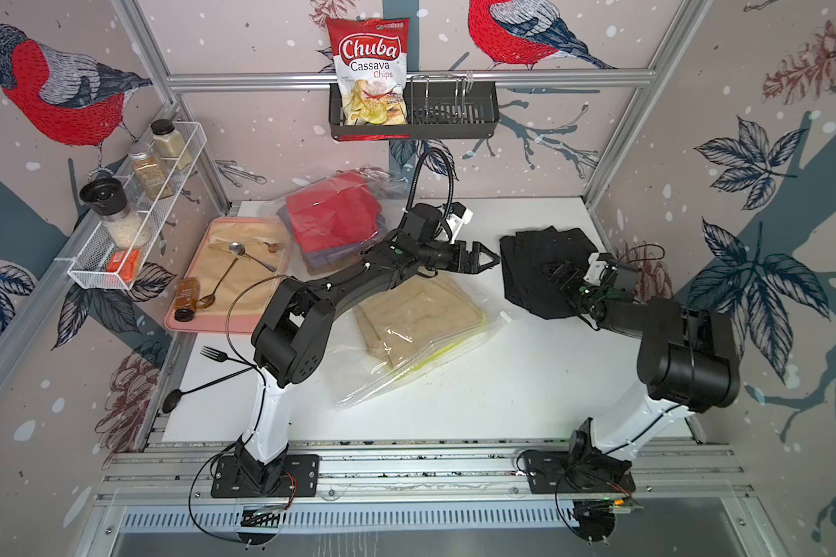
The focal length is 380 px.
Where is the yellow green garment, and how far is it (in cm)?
(450, 345), 87.5 cm
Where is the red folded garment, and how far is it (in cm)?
(342, 211), 106.6 cm
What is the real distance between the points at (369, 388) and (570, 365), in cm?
47.2
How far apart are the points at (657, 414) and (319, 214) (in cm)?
84.2
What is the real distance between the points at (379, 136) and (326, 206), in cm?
26.8
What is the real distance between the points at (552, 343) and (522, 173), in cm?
55.0
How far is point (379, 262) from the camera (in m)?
0.664
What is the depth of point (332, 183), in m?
1.143
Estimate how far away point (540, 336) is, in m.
0.939
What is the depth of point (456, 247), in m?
0.785
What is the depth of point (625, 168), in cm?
110.4
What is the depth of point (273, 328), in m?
0.539
